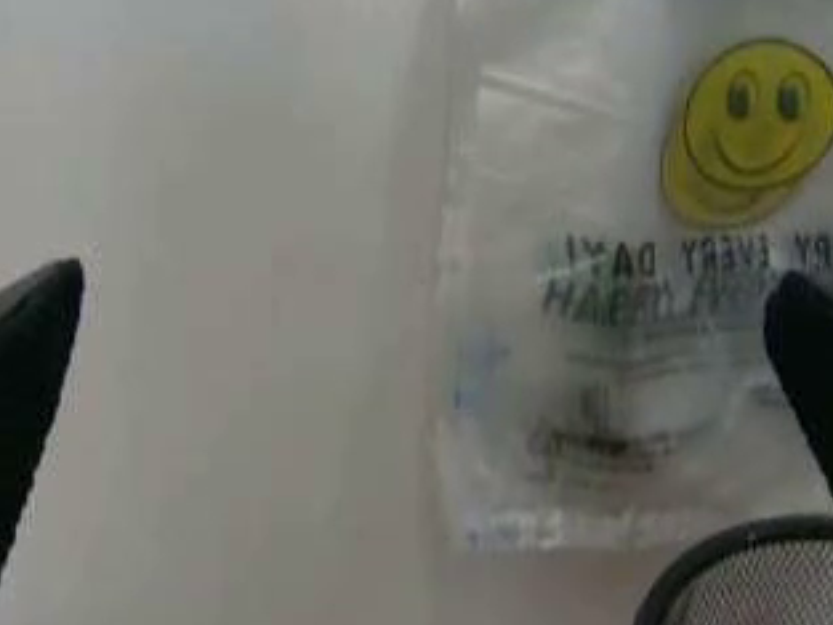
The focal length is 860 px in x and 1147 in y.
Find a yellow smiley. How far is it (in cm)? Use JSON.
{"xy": [762, 113], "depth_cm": 45.0}
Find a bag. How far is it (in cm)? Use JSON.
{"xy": [786, 6], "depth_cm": 43.6}
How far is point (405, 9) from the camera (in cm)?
45.8
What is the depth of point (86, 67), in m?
0.46
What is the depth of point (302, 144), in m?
0.48
